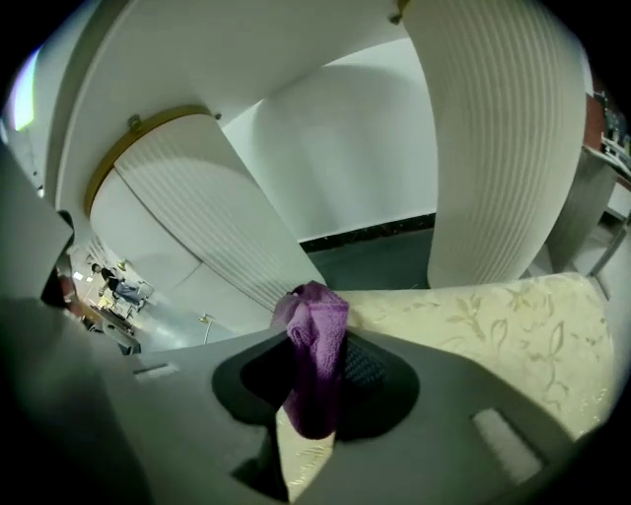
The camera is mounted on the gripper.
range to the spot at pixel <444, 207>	26.2 cm
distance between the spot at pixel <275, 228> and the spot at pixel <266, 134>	38.6 cm
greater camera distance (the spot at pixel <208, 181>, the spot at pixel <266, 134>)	The spot at pixel <266, 134>
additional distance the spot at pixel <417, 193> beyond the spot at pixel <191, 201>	32.0 cm
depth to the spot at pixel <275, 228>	37.1 cm
